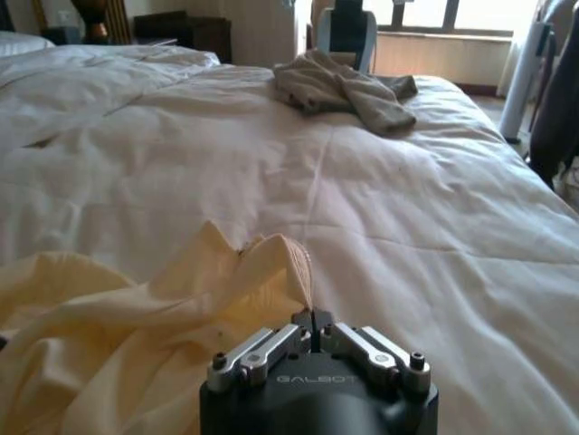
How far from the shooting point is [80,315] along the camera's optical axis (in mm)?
248

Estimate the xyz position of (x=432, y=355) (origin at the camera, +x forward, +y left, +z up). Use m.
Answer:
(0.269, -0.129, -0.091)

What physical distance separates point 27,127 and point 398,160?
0.78 m

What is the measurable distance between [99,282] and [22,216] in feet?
0.70

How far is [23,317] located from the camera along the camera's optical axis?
0.30m

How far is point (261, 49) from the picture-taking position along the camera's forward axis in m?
3.03

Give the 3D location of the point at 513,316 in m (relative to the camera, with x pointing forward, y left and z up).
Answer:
(0.302, -0.229, -0.072)

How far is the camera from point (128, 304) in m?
0.26

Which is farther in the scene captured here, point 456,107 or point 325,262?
point 456,107

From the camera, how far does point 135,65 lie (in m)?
1.02

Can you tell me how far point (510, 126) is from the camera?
2.52 meters

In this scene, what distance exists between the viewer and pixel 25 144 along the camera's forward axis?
61.4 cm

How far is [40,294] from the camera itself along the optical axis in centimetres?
31.9

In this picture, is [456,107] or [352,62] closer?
[456,107]

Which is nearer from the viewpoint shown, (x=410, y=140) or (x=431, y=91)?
(x=410, y=140)

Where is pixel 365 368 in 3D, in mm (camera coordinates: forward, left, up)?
(129, -32, -48)

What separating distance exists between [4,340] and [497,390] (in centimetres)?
43.7

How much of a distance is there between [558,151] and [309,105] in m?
0.67

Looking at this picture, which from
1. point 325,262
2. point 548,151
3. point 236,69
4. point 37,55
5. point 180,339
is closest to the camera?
point 180,339

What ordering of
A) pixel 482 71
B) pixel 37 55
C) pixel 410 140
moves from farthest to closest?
pixel 482 71, pixel 37 55, pixel 410 140

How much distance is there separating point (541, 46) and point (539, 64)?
10.2cm

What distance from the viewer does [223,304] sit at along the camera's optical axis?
0.27 meters

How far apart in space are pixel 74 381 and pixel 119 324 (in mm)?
43
